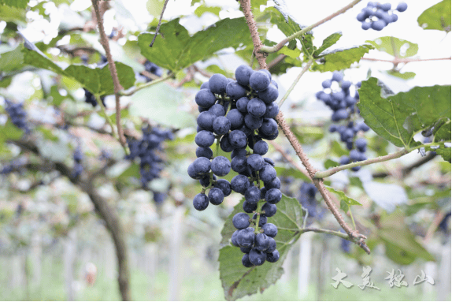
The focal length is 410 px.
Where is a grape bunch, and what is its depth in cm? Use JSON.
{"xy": [248, 148], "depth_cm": 32.9}
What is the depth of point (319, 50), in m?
0.377
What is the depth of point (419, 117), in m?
0.328
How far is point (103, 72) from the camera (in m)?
0.476
